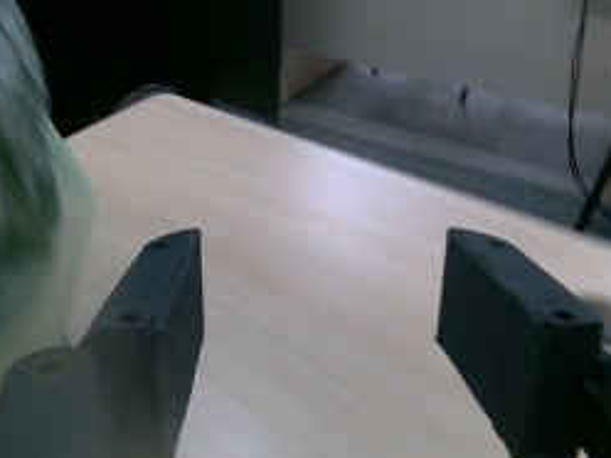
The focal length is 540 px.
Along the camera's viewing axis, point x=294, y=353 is 36.0 centimetres out.
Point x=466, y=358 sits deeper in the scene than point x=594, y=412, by 2.6 centimetres.
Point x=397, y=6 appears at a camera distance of 156.6 centimetres.
